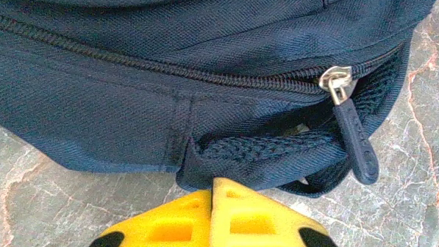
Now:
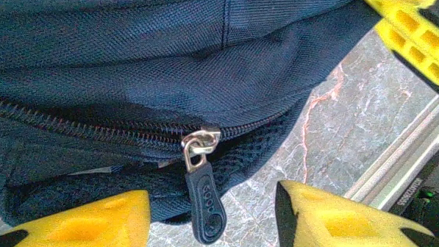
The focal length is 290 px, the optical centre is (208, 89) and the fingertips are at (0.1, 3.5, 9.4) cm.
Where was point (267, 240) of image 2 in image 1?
[410, 226]
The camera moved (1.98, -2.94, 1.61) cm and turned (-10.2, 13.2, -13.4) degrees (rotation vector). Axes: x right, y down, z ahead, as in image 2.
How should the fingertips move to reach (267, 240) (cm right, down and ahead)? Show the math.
In image 1: (410, 226)
Lens distortion: small
Corrected for the turn = (410, 226) rotated by (10.2, -13.2, 13.4) degrees = (290, 185)
Parallax in y = 185 − 240 = -55 px
Pixels from centre = 185 − 89 = 96 px
Depth = (focal length × move down − pixels from centre × move ahead) / parallax = (290 × (-2.94) − 96 × 1.61) / (-55) = (-852.6 − 154.56) / (-55) = -1007.16 / (-55) = 18.3 cm
Right of the camera = (x − centre x) × depth / focal length = (267 − 208) × 18.3 / 290 = 3.7 cm
Down from the camera = (y − centre y) × depth / focal length = (240 − 89) × 18.3 / 290 = 9.5 cm
From the fingertips = (right, down, depth) − fingertips = (3.7, 9.5, 18.3) − (0.1, 3.5, 9.4) = (3.6, 6.0, 8.9) cm
If I closed now, would that point be between the fingertips? no
